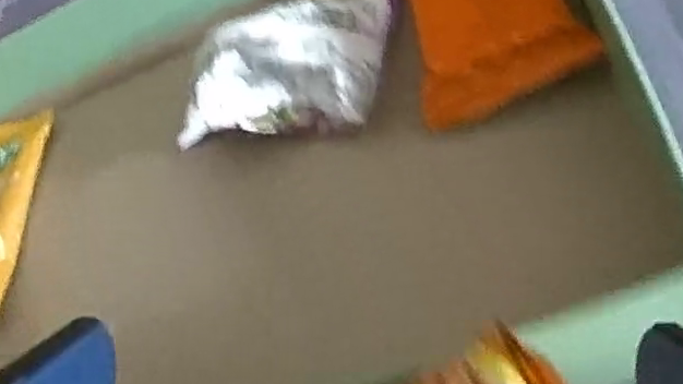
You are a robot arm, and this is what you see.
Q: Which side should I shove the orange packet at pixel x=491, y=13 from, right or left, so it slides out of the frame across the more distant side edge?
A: Right.
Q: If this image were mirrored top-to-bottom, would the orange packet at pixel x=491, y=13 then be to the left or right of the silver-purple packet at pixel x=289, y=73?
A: Right.
